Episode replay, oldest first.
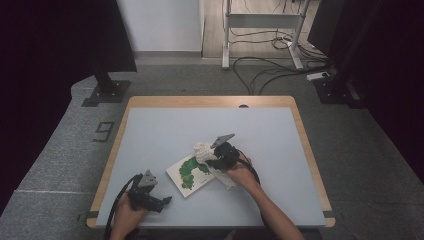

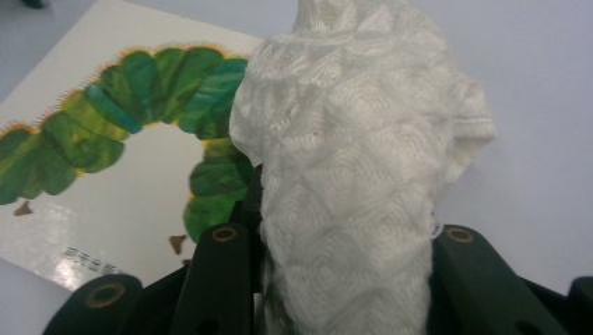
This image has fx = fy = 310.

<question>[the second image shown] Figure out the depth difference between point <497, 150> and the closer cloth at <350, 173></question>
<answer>Approximately 7.2 cm</answer>
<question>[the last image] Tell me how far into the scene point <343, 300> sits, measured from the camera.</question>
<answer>Approximately 5.8 cm</answer>
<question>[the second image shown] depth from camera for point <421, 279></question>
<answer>Approximately 6.2 cm</answer>
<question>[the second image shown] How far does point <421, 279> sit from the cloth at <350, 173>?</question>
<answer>Approximately 2.6 cm</answer>
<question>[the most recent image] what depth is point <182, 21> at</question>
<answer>Approximately 15.2 cm</answer>
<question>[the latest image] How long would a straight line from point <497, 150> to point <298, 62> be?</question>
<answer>Approximately 10.7 cm</answer>
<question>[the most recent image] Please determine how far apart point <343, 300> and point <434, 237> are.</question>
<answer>Approximately 2.8 cm</answer>
